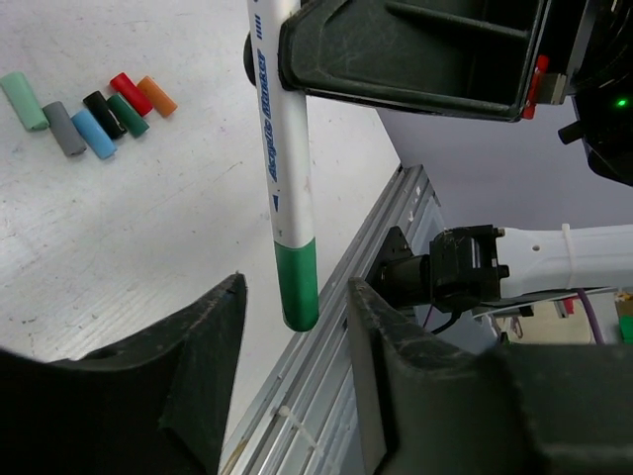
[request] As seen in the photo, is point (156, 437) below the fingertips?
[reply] Yes.
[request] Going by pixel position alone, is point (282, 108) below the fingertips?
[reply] No.
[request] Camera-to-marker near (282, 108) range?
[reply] I'd estimate 9.7 centimeters.
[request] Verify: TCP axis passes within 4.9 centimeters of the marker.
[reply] No
